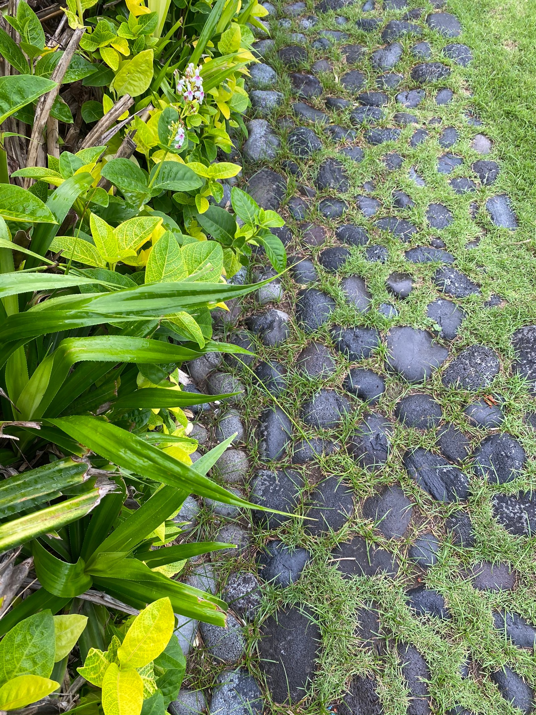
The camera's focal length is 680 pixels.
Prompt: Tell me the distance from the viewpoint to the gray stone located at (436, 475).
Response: ~1349 millimeters

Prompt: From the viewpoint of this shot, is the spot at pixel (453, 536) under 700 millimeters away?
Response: No

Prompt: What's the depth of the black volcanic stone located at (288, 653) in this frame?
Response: ~1173 millimeters

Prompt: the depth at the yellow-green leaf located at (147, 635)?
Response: ~723 millimeters

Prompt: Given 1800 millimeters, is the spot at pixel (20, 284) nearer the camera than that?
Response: Yes

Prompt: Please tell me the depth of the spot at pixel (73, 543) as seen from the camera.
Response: ~871 millimeters

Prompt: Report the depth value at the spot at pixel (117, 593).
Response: ~855 millimeters

